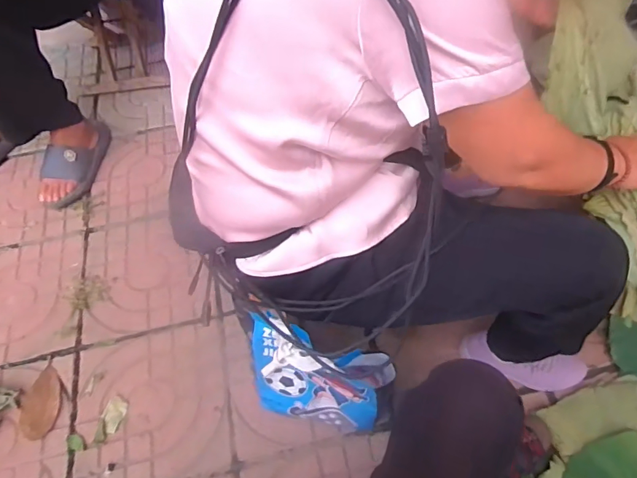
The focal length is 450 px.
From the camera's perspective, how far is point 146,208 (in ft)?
3.90

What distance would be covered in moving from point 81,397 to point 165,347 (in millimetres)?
179

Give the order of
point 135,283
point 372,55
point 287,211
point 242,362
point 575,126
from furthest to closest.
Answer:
1. point 135,283
2. point 242,362
3. point 575,126
4. point 287,211
5. point 372,55

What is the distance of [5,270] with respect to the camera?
1125 mm

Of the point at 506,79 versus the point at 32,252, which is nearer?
the point at 506,79

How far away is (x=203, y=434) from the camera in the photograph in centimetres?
86.5

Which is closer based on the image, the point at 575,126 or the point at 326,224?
the point at 326,224

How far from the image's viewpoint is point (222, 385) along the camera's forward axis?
0.91m

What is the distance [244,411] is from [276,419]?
66 millimetres

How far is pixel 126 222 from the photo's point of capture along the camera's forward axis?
46.27 inches

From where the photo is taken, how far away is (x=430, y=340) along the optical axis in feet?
2.97

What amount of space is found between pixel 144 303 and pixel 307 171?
71.2 cm

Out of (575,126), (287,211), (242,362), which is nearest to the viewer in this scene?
(287,211)

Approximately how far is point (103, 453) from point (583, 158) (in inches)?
36.88

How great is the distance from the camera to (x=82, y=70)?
5.248 ft

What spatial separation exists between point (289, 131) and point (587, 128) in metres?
0.57

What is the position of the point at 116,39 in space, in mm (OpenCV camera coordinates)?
(-653, -649, 1504)

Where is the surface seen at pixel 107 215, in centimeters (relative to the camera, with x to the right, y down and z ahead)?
(-53.9, -5.9, 119.2)

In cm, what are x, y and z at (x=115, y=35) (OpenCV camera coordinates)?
(-65.0, -65.7, 149.3)

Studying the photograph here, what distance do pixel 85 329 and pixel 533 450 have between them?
92.3 centimetres

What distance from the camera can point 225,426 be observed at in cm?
86.9

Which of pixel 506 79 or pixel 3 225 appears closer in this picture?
pixel 506 79

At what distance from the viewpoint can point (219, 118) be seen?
1.443ft
